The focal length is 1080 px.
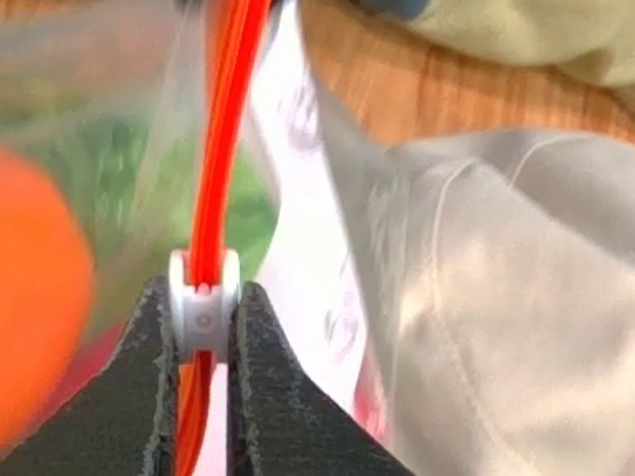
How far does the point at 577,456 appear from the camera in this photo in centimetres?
31.0

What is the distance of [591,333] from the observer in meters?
0.310

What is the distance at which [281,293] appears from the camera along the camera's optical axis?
0.163 m

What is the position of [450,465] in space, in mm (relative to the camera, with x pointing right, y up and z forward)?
(37, -65, 316)

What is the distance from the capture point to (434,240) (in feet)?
1.062

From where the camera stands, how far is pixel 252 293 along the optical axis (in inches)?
5.67

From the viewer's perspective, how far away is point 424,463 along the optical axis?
32.3 cm

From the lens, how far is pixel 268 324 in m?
0.132

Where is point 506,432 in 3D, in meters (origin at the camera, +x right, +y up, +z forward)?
(0.051, -0.053, 0.306)

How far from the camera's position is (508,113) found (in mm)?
564

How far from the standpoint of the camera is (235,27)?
0.139 m
